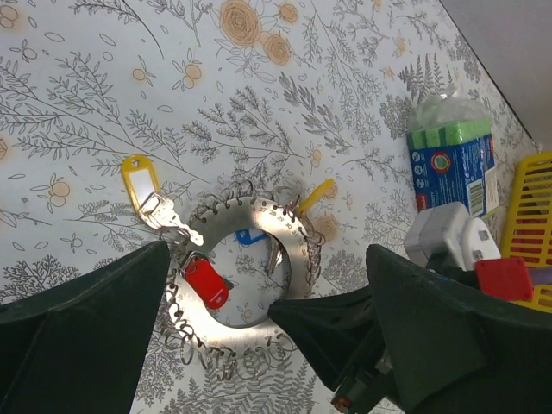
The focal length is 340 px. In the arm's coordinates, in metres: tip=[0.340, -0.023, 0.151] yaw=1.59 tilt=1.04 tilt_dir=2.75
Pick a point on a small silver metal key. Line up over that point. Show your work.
Small silver metal key: at (156, 211)
Where the gripper would land: (169, 237)
Gap right in the picture ≈ -0.011 m
Gap up in the picture ≈ 0.019 m
Picture right, in the arm's axes = (cos(yaw), sin(yaw)) = (cos(1.59), sin(1.59)) = (-0.019, 1.000)
Picture up, in the arm's axes = (-sin(yaw), cos(yaw)) = (-1.000, -0.019)
Move = gap right × picture right + gap up × picture up = -0.011 × (-0.019, 1.000) + 0.019 × (-1.000, -0.019) = (-0.019, -0.011) m
Goal = tip + move = (0.340, -0.023) + (-0.019, -0.011) = (0.321, -0.034) m
Length of the move = √((-0.019)² + (-0.011)²) = 0.022 m
Lined up before moving (within 0.02 m)? 0.022 ≥ 0.02, so no
